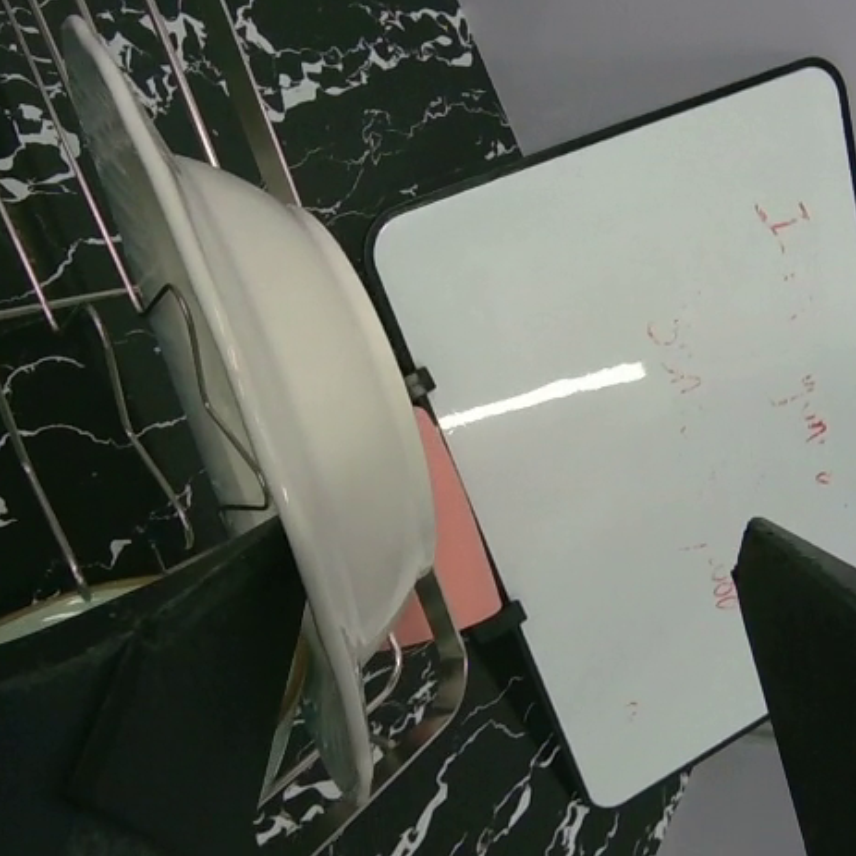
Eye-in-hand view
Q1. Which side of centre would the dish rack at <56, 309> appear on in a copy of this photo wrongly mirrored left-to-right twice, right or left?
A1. left

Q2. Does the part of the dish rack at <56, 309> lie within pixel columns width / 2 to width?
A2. no

